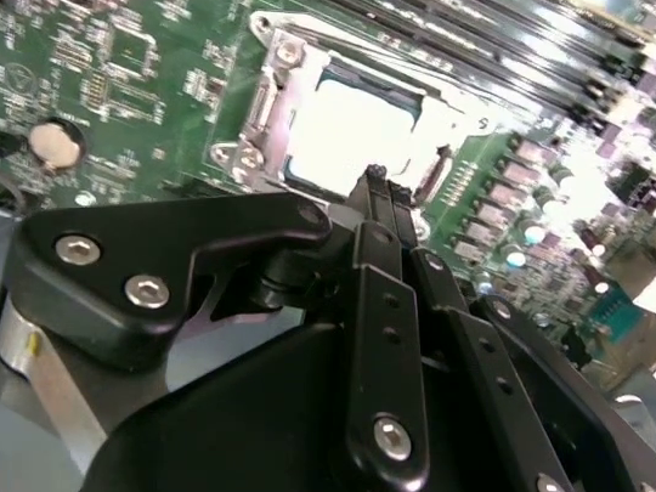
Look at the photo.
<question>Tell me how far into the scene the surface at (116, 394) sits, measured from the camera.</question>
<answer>roughly 0.068 m</answer>
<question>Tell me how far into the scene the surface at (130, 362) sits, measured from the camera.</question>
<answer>roughly 0.071 m</answer>
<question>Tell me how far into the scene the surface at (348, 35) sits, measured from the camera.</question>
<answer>roughly 0.176 m</answer>
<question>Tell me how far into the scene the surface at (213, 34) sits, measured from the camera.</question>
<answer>roughly 0.181 m</answer>
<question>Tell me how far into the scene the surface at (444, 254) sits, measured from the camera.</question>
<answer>roughly 0.227 m</answer>
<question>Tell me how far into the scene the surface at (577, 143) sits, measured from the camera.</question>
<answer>roughly 0.195 m</answer>
